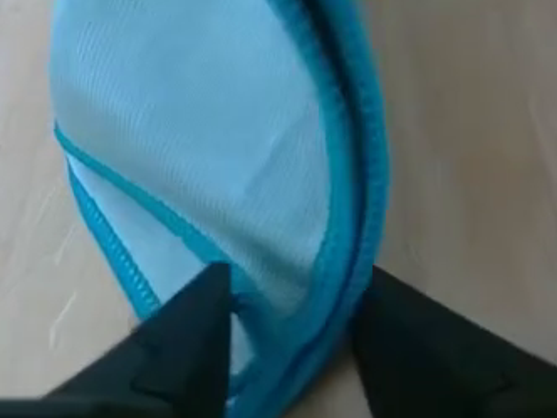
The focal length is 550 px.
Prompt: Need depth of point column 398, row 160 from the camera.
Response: 12.0 cm

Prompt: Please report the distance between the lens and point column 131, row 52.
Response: 13.2 cm

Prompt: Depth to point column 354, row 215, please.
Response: 10.0 cm

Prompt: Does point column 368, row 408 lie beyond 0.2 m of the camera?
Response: No

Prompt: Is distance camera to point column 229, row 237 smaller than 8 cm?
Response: No

